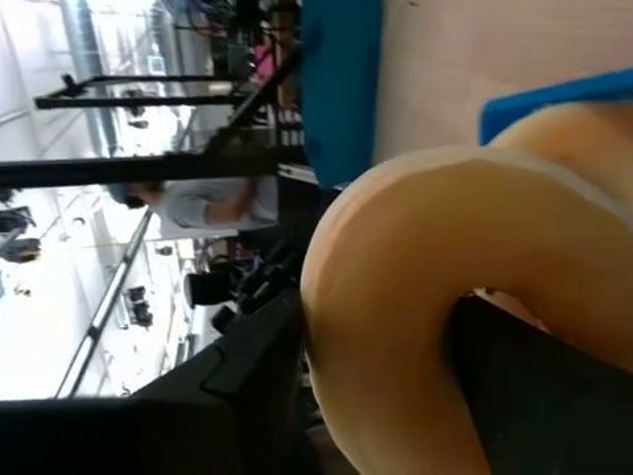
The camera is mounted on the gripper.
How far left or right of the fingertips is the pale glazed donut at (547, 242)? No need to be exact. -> Close to 3 cm to the right.
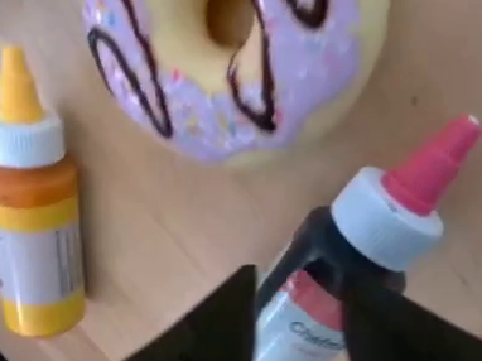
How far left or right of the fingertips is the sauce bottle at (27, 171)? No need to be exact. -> Close to 10 cm to the left.
